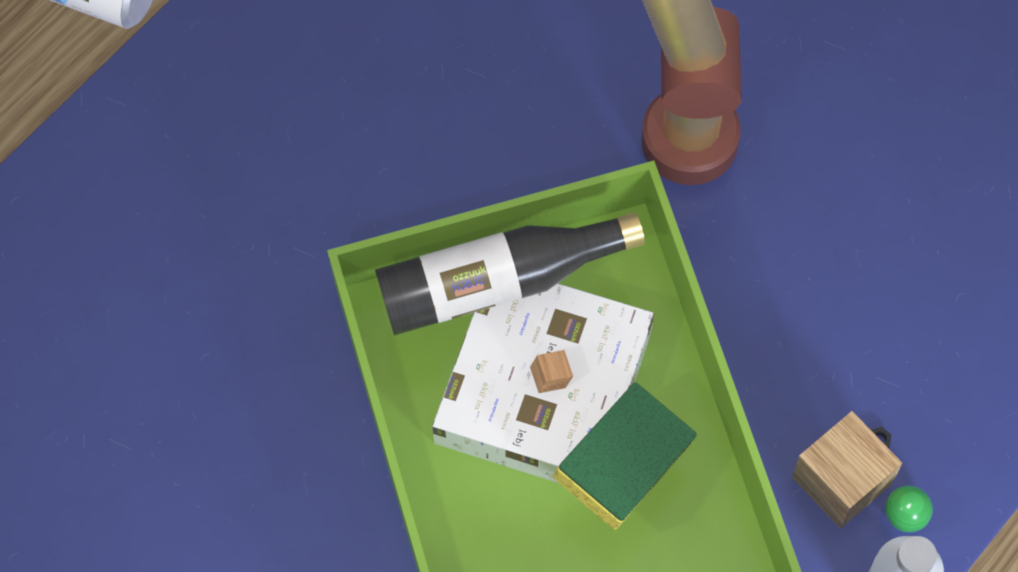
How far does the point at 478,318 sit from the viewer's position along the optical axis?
6.313ft

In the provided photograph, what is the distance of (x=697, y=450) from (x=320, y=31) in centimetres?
54.4

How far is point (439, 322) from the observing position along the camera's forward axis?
1.975 m

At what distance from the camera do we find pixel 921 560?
68.40 inches

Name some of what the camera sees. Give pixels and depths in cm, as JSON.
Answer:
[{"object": "box", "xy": [505, 389], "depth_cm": 189.8}, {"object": "block", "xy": [551, 371], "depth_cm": 187.3}]

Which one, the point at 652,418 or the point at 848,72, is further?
the point at 848,72

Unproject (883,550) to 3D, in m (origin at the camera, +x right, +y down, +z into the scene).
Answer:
(0.303, 0.214, 1.782)

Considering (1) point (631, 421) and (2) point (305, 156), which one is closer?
(1) point (631, 421)

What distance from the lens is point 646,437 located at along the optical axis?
1.853m

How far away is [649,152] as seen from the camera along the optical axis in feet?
6.598

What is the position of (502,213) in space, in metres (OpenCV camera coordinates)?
(-0.006, -0.064, 1.945)

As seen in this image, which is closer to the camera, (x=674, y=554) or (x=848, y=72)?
(x=674, y=554)

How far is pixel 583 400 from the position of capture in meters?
1.894

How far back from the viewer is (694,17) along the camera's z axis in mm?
1786

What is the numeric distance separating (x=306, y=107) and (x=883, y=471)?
2.084 feet

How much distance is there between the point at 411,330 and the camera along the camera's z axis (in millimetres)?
1898

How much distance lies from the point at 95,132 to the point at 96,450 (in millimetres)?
314

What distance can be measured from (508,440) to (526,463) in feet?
0.097
